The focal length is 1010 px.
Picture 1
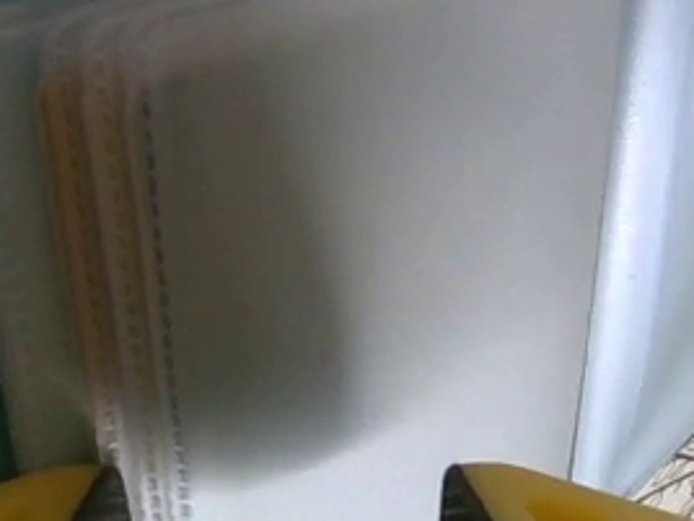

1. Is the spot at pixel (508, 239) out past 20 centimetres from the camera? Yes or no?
no
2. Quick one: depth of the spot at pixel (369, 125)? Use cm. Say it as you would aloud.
nine centimetres
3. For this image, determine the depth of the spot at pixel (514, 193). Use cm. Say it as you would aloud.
ten centimetres
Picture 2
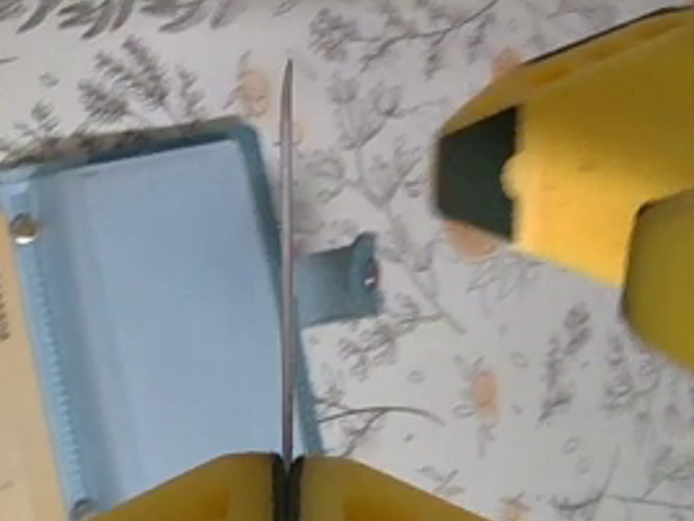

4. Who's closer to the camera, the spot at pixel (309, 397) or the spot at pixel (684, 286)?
the spot at pixel (684, 286)
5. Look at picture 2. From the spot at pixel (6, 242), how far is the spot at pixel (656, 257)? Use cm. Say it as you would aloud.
seventeen centimetres
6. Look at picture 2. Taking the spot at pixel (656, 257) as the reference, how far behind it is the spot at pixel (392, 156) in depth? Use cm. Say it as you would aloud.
twenty-three centimetres
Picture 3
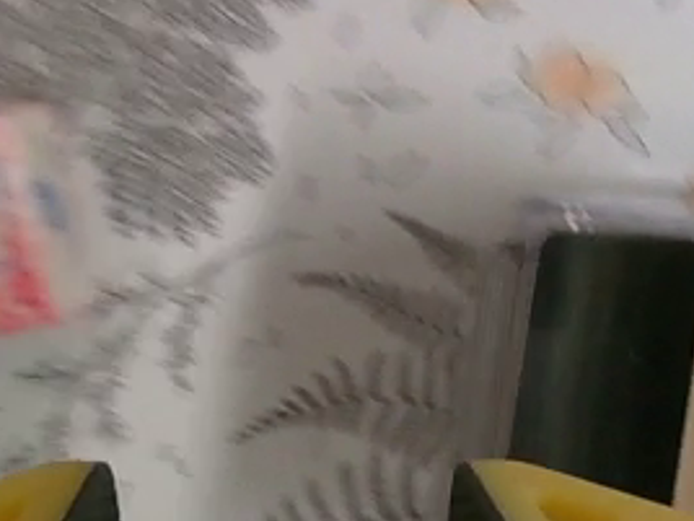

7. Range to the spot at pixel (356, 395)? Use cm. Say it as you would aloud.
twenty-five centimetres
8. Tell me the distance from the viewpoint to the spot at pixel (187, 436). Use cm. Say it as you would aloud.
twenty-six centimetres
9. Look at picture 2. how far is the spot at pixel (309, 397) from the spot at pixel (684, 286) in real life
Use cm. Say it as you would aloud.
twenty-one centimetres
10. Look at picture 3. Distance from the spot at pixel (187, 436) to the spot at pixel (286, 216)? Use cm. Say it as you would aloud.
six centimetres
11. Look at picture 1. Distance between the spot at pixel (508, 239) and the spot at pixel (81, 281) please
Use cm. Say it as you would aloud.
five centimetres
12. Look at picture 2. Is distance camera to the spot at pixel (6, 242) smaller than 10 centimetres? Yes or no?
no
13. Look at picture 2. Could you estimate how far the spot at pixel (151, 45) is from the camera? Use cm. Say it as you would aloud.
twenty-seven centimetres
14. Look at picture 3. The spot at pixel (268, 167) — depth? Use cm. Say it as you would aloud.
twenty-four centimetres
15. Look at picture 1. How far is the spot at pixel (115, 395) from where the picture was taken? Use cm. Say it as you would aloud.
nine centimetres
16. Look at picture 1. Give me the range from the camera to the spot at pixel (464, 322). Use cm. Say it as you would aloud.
eleven centimetres
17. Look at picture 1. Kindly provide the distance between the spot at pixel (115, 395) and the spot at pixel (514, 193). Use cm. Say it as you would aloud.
five centimetres
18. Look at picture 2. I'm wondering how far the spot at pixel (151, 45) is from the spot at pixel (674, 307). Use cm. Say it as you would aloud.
twenty centimetres
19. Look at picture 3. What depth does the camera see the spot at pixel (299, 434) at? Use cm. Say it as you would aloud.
twenty-five centimetres
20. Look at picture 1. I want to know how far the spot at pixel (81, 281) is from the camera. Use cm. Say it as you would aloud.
eight centimetres
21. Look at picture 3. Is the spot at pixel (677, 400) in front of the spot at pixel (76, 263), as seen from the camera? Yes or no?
yes
